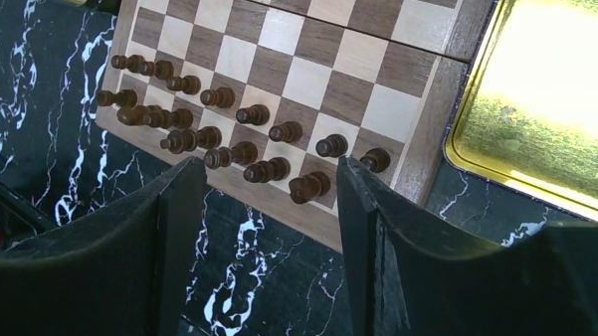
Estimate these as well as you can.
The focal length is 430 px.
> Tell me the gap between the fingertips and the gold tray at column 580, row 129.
200 mm.
